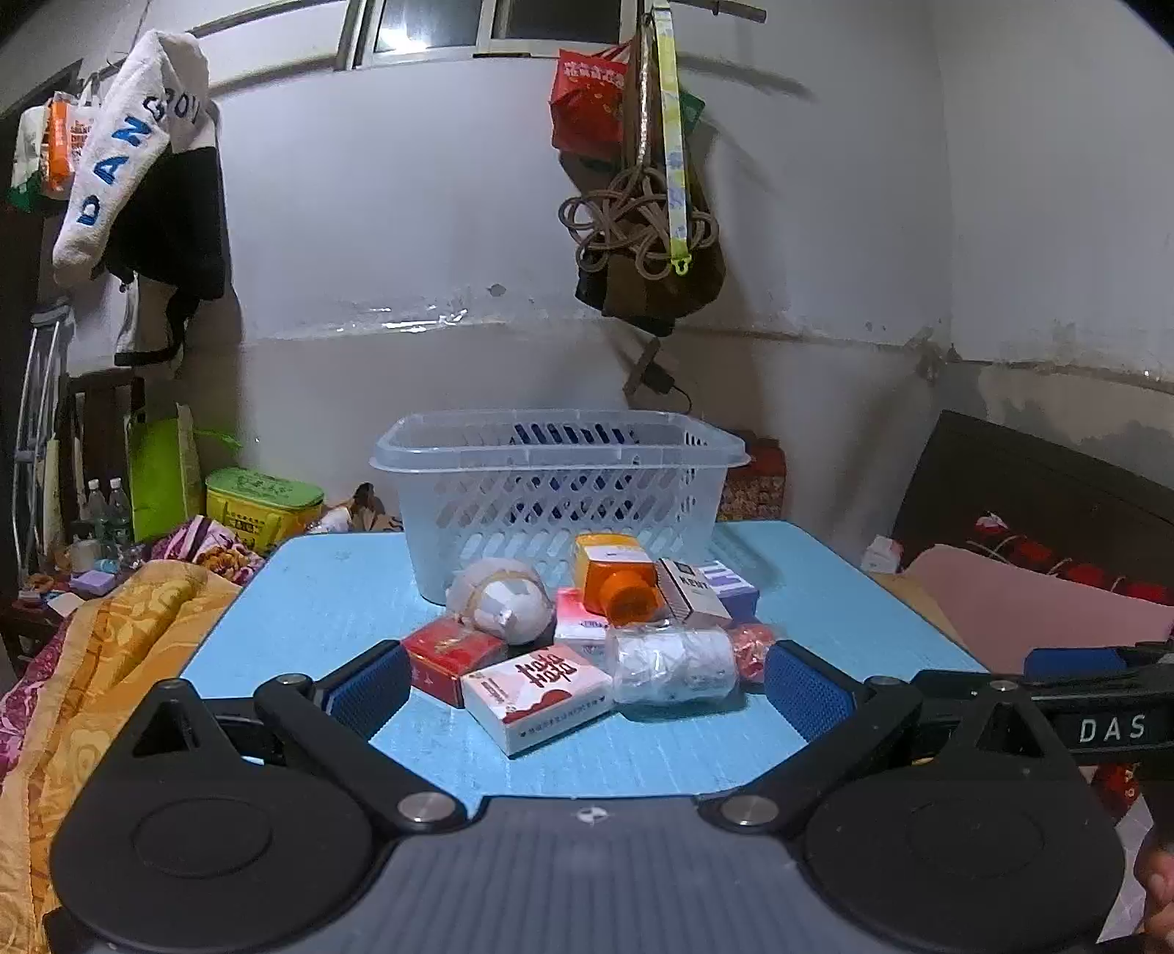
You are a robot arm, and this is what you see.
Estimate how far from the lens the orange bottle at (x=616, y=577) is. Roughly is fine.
34 cm
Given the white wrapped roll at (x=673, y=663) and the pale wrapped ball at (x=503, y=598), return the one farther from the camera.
The pale wrapped ball
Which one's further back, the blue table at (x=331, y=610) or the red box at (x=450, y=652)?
The blue table
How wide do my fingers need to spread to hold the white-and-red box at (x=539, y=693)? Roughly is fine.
7 cm
